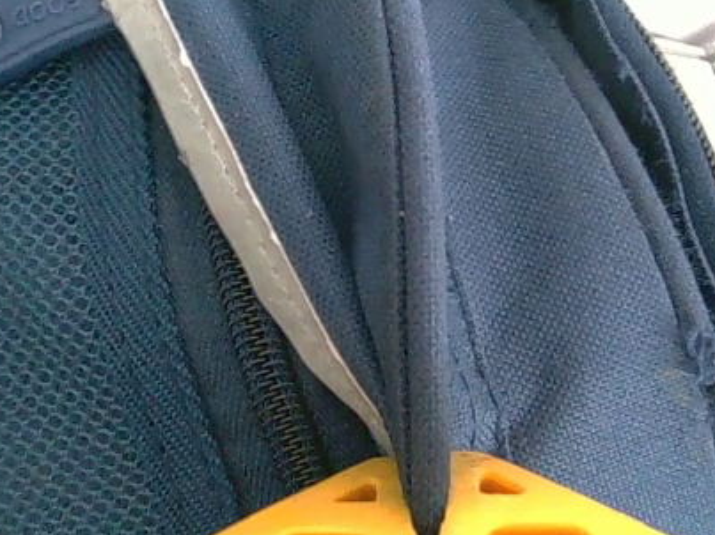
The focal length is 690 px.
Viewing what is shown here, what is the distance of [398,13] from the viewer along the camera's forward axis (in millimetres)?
91

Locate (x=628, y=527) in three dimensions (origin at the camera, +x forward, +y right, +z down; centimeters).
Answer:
(6.9, 2.8, 2.7)

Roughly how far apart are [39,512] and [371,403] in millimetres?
54

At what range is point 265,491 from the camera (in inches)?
4.19

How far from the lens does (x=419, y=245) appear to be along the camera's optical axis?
3.20 inches

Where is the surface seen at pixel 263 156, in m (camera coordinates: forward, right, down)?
(0.103, -0.014, -0.016)

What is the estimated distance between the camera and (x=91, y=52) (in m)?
0.120

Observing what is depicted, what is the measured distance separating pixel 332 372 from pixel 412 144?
0.113 ft

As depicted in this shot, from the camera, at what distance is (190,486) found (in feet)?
0.358

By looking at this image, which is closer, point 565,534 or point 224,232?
point 565,534

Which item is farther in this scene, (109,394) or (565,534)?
(109,394)

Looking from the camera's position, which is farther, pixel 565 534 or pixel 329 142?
pixel 329 142

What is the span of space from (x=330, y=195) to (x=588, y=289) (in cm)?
4.4

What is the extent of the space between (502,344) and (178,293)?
5.2 cm

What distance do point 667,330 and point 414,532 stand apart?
0.201ft

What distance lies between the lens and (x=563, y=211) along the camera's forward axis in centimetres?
11.4

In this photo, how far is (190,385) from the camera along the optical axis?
0.110 m

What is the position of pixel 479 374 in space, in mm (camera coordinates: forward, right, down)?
(106, 19, 16)

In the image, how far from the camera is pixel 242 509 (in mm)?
107

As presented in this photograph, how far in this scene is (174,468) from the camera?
0.110m
